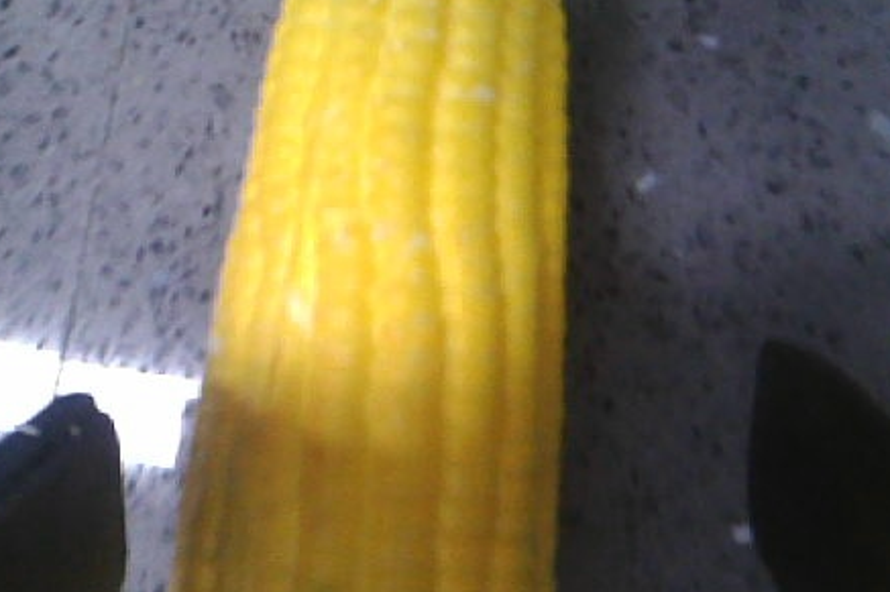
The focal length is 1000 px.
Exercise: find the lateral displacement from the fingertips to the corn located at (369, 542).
0.009 m left

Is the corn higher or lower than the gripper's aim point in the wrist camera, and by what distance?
0.008 m down

